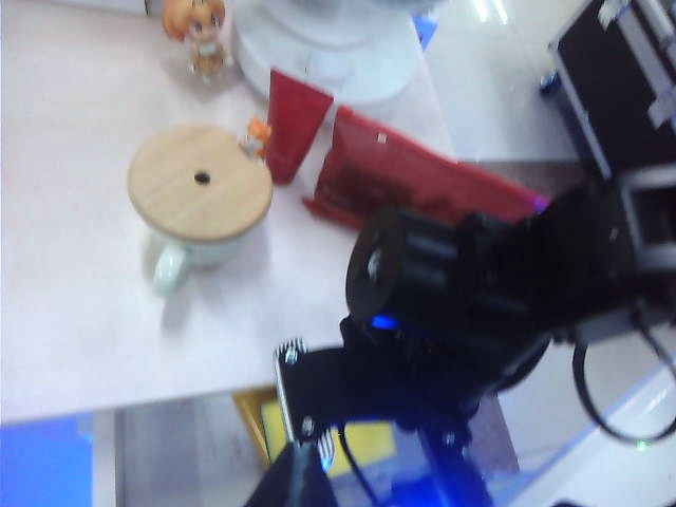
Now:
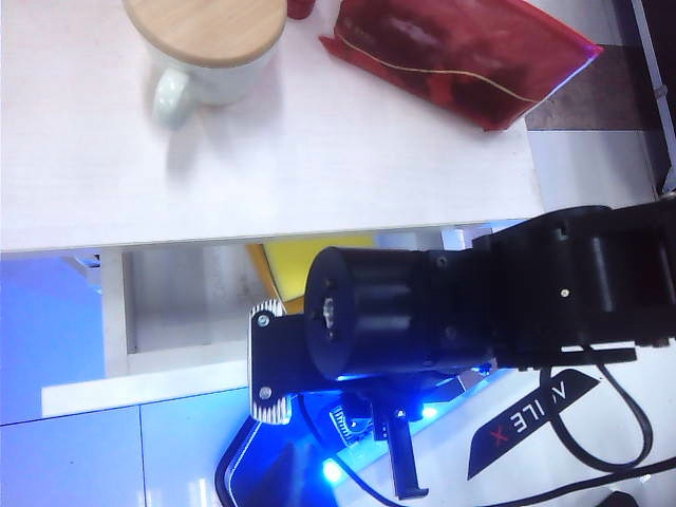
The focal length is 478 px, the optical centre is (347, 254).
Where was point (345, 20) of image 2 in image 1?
[324, 188]
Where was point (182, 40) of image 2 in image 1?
[181, 223]
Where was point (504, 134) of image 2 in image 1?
hidden
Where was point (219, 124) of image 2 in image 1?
[212, 282]
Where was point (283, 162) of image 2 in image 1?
[272, 312]
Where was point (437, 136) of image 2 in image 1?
hidden
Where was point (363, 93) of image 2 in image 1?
[343, 244]
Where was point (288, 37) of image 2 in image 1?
[274, 200]
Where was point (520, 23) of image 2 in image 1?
[474, 185]
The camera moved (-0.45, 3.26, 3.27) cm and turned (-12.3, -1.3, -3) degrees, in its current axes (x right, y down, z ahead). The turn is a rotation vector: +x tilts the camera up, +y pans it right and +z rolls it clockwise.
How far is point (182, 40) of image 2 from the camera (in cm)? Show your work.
Same point in image 1: (181, 223)
Lens distortion: small
Without the rotation = (181, 223) rotated by (12.3, 1.3, 3) degrees = (191, 109)
Disparity in y = 109 - 40 = 69 px
Pixels from centre = 109 - 254 = -145 px
Depth = (focal length * move down - pixels from centre * move ahead) / disparity = (478 * 3.26 - (-145) * 3.27) / 69 = (1558.28 - (-474.15)) / 69 = 2032.43 / 69 = 29.5 cm
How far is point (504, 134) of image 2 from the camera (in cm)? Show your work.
Same point in image 1: hidden, so can't triangulate
Depth by eye: about 45.7 cm
